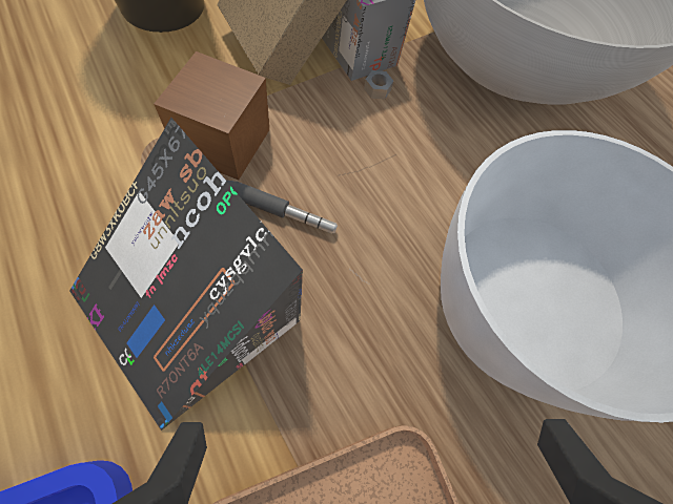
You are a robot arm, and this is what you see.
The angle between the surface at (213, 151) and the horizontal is 90 deg.
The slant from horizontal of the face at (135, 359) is 42 deg.
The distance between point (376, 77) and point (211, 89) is 11.4 cm.
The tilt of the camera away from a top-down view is 24 deg.
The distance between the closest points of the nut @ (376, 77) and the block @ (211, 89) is 7.1 cm.
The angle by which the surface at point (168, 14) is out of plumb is 7 deg.
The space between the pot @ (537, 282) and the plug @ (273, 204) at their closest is 5.8 cm.
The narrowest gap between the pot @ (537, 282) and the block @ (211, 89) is 11.4 cm.
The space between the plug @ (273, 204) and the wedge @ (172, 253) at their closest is 1.1 cm.
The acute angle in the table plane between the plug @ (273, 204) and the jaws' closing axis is 22 deg.
